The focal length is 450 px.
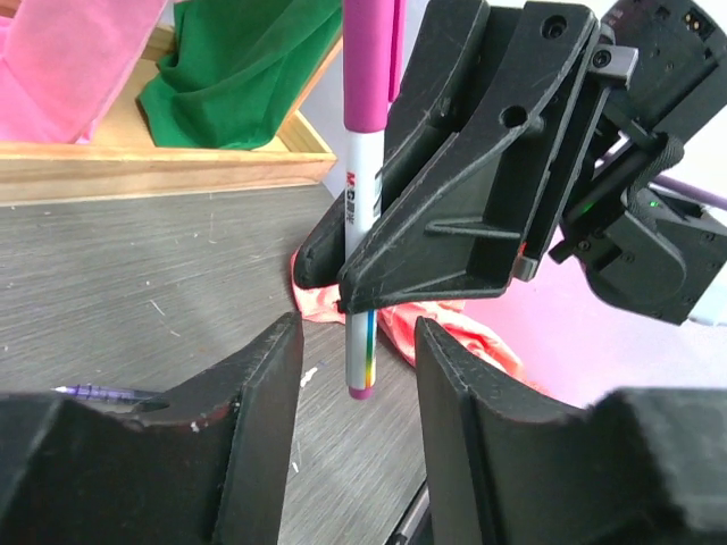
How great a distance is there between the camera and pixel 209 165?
1.496 feet

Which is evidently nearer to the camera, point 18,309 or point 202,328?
point 18,309

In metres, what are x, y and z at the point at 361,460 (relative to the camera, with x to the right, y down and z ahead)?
(-0.002, 0.171, 0.407)

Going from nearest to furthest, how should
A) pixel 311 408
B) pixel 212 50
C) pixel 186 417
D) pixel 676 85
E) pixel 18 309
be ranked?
pixel 186 417 → pixel 676 85 → pixel 18 309 → pixel 311 408 → pixel 212 50

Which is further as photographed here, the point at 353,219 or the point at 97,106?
the point at 97,106

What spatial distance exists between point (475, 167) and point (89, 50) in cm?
30.2

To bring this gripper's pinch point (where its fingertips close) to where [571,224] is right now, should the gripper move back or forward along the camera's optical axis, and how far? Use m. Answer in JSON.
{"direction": "forward", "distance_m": 0.097}

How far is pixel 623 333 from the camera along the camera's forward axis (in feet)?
1.943

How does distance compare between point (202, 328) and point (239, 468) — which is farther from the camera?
point (202, 328)

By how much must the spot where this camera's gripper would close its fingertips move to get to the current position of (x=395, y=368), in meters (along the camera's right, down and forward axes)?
(0.040, 0.096, 0.382)

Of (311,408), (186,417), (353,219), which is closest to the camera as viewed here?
(186,417)

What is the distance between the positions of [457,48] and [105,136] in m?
0.406

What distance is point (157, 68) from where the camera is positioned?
0.574 meters

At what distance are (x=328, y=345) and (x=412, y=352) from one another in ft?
0.379

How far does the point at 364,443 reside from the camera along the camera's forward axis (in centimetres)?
42.2

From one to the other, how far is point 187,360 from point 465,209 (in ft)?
0.917

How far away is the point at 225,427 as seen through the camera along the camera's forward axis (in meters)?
0.064

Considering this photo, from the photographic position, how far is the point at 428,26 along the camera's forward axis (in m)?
0.162

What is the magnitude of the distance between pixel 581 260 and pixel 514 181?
0.103 metres

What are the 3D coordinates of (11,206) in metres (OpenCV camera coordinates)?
(-0.264, -0.051, 0.330)

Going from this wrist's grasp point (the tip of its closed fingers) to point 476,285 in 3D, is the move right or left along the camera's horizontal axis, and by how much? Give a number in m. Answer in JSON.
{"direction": "right", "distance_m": 0.043}

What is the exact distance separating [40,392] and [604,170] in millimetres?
362

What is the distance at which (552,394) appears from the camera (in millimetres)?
649

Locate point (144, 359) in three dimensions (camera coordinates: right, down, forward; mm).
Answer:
(-162, 63, 327)

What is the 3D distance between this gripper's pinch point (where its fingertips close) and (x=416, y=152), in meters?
0.061

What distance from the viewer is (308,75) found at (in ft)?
1.536

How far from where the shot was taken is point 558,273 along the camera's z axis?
613mm
